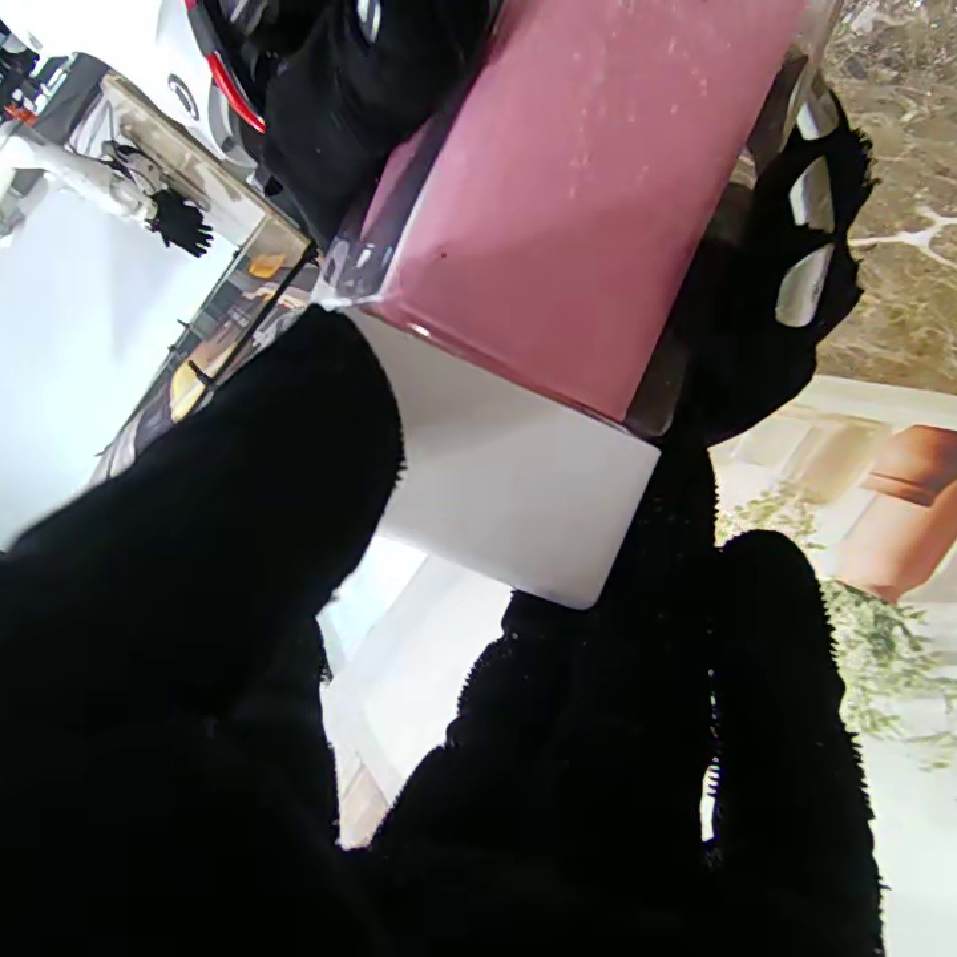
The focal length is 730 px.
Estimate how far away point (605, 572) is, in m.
0.112
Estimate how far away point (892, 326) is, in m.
0.495
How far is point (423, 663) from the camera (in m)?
1.026
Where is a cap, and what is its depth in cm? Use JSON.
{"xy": [517, 492], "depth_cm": 10.7}
